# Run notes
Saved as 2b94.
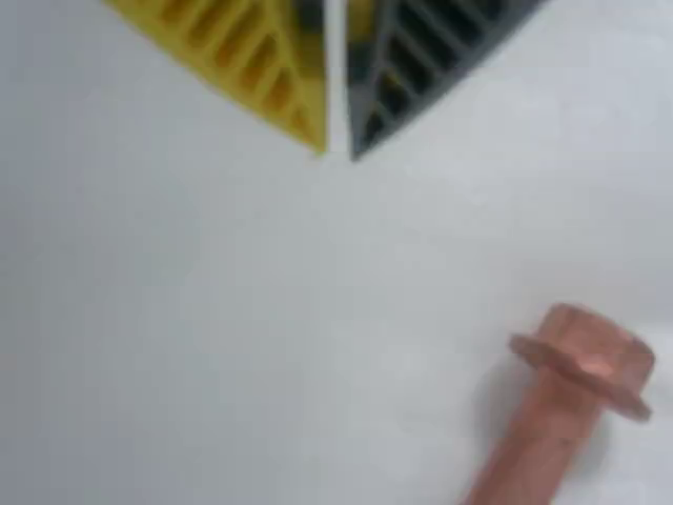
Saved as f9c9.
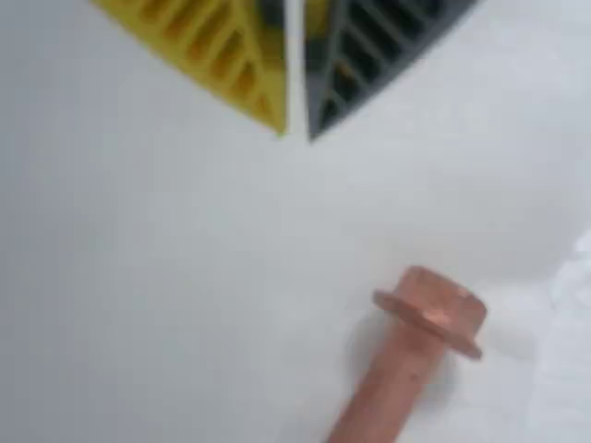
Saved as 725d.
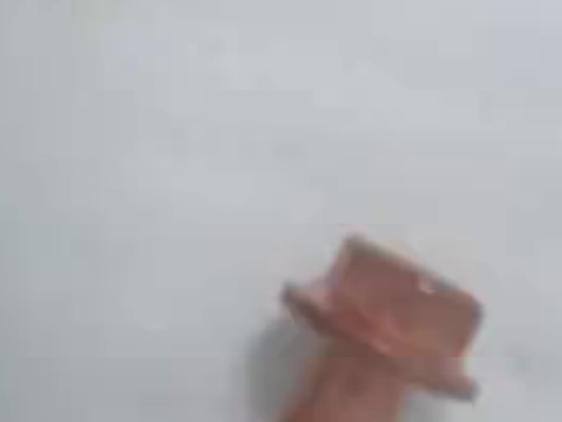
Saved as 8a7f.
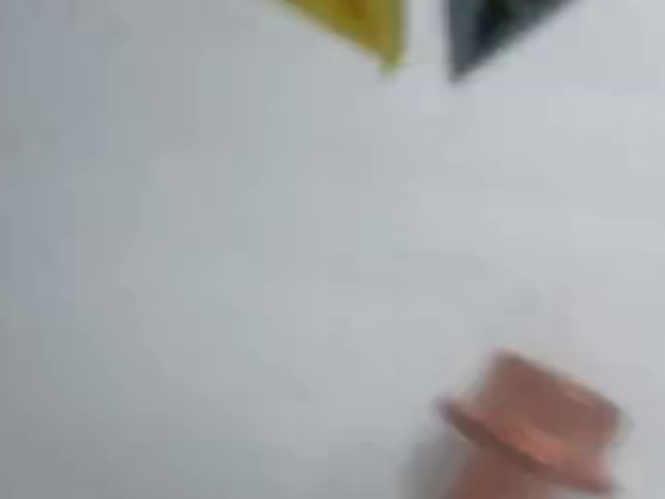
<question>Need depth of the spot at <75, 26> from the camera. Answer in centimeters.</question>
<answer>24.2</answer>
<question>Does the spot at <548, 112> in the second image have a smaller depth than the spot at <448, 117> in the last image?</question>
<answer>Yep.</answer>
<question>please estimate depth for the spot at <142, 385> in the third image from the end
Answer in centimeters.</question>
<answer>19.1</answer>
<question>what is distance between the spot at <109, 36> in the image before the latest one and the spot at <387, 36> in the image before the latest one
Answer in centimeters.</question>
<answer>6.5</answer>
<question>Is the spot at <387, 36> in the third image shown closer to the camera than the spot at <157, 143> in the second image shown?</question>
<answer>Nope.</answer>
